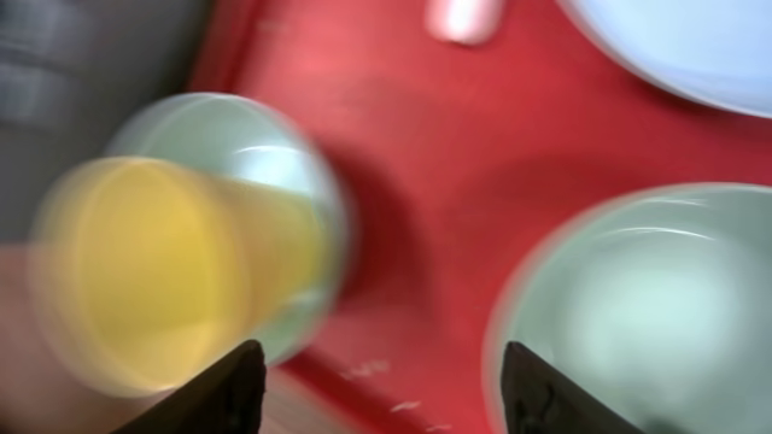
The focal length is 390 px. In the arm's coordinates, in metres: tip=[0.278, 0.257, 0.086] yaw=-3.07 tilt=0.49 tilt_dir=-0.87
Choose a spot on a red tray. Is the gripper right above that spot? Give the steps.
Red tray: pixel (486, 138)
Where the gripper would land: (441, 284)
Offset right in the image ≈ 0.019 m
Offset up in the image ≈ 0.066 m
Image right, in the arm's axes = (cos(yaw), sin(yaw)) = (cos(-3.07), sin(-3.07)) = (-0.997, -0.072)
Image up, in the arm's axes = (-sin(yaw), cos(yaw)) = (0.072, -0.997)
Move = offset right × image right + offset up × image up = 0.019 × (-0.997, -0.072) + 0.066 × (0.072, -0.997) = (-0.014, -0.067) m
Goal = tip + move = (0.278, 0.257) + (-0.014, -0.067) = (0.264, 0.190) m
Length of the move = √((-0.014)² + (-0.067)²) = 0.068 m
Lined up (within 0.02 m)? 0.068 ≥ 0.02, so no
